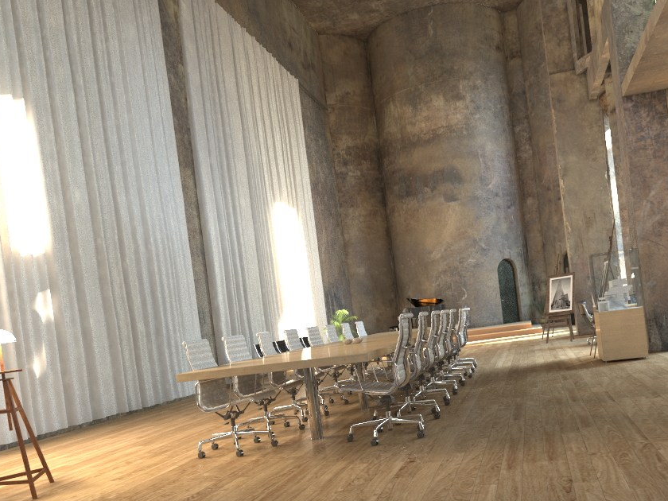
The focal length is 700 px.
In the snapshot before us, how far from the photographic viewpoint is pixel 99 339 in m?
10.3

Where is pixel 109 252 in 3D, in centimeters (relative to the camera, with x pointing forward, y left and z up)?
(1099, 346, -5)

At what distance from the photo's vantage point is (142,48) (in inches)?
516

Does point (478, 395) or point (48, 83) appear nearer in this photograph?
point (478, 395)

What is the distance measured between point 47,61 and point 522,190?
19.0 meters

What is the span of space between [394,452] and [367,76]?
78.4 feet

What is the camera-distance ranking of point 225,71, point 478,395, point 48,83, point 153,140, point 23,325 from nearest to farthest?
point 478,395 → point 23,325 → point 48,83 → point 153,140 → point 225,71

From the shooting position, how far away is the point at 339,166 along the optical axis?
1033 inches

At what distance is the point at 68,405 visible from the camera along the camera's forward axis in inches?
370

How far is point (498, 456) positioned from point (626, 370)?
473 centimetres

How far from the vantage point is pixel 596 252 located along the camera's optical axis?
17163 mm

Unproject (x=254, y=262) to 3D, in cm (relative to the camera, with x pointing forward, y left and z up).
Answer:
(1667, 188, -29)

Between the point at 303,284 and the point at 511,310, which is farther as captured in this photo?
the point at 511,310

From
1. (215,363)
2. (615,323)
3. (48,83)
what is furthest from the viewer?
(48,83)

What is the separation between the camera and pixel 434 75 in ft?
82.7

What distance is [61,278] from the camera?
970 cm

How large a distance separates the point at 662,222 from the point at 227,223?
28.7 feet

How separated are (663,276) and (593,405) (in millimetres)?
5146

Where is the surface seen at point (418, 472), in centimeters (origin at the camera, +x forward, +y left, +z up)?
(427, -54, -140)

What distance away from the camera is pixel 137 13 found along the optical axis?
13180mm

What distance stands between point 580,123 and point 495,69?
8.85m

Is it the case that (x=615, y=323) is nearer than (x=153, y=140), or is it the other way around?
(x=615, y=323)

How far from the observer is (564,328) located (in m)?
22.1
